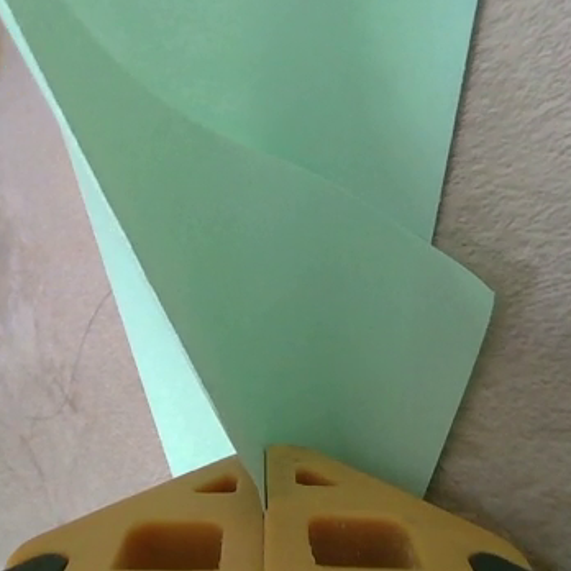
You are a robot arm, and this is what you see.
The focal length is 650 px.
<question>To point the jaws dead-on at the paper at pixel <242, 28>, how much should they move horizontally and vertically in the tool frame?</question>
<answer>Move the gripper 0.4 cm to the left and 5.9 cm up.</answer>
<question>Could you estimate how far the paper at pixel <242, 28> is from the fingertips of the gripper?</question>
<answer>Distance is 6.4 cm.</answer>
